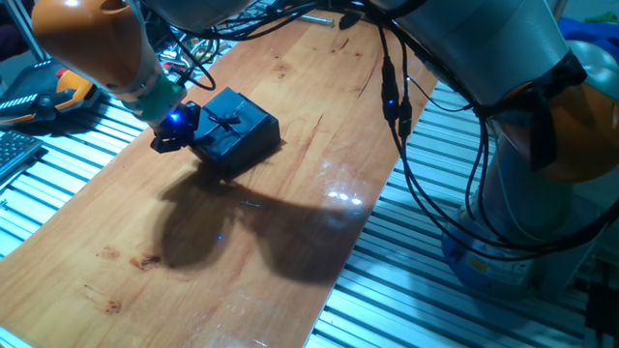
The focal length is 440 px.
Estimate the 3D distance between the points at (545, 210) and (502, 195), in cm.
6.0
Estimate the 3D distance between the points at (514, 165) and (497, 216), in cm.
8.0
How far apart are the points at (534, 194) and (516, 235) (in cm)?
6.7
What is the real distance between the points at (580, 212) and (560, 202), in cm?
4.3
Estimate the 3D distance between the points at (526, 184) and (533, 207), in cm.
3.5
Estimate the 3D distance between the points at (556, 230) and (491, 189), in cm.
10.6
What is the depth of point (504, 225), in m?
0.68
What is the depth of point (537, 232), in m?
0.66
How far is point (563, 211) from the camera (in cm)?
64.9
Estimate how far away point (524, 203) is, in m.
0.66
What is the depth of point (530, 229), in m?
0.66
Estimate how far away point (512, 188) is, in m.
0.67
